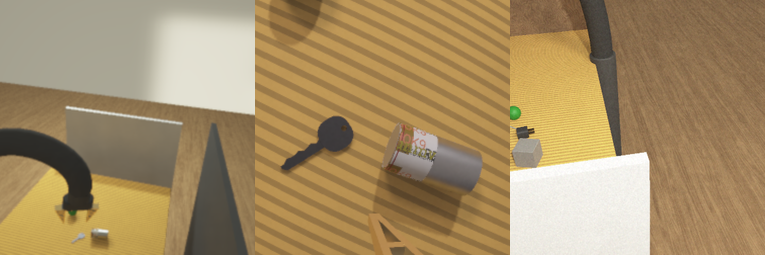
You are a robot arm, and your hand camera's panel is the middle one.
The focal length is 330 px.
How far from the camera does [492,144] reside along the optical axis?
24.7 cm

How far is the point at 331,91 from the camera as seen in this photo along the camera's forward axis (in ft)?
0.746

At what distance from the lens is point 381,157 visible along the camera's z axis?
0.765 feet

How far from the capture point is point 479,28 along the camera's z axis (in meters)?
0.245

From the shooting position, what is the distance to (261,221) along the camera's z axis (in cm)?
22.0

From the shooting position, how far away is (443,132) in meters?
0.240

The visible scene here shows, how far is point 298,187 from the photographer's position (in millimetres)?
224
